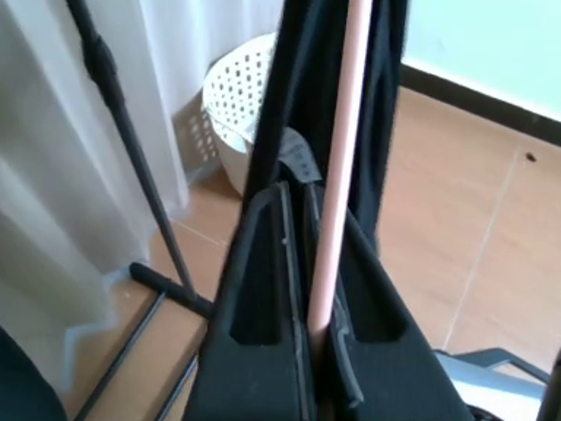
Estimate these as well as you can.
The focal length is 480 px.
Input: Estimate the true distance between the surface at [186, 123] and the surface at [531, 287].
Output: roughly 1.00 metres
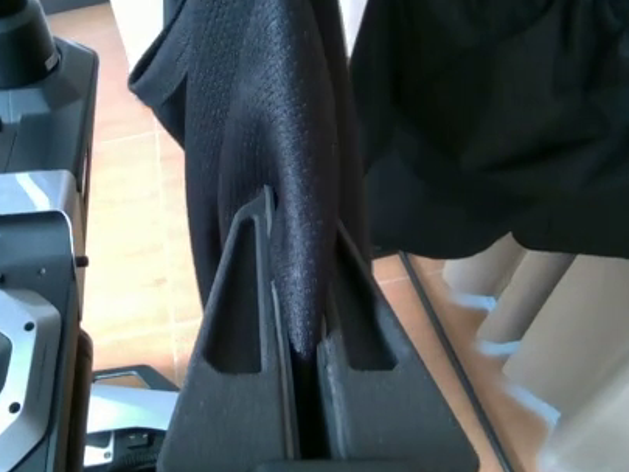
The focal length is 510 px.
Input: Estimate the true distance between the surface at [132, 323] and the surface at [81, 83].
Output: roughly 0.90 metres
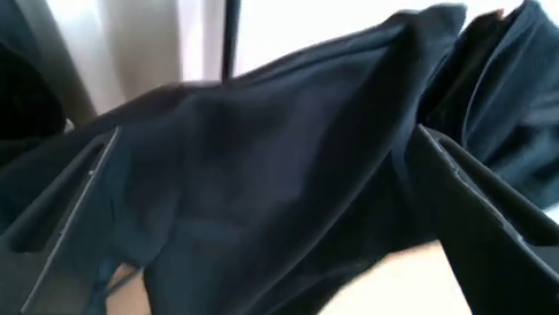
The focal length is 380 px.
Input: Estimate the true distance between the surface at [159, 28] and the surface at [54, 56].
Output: roughly 0.18 metres
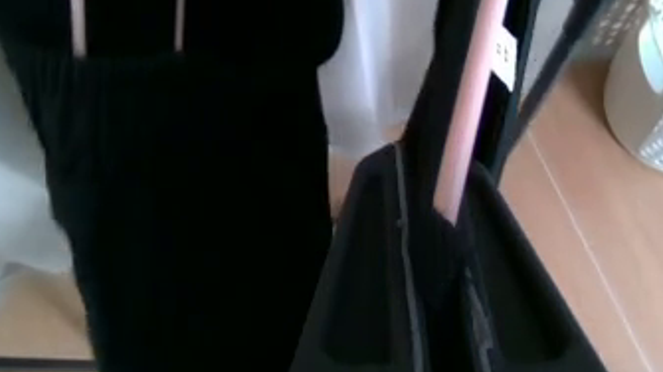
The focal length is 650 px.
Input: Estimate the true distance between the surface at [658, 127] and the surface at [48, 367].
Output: roughly 1.08 metres
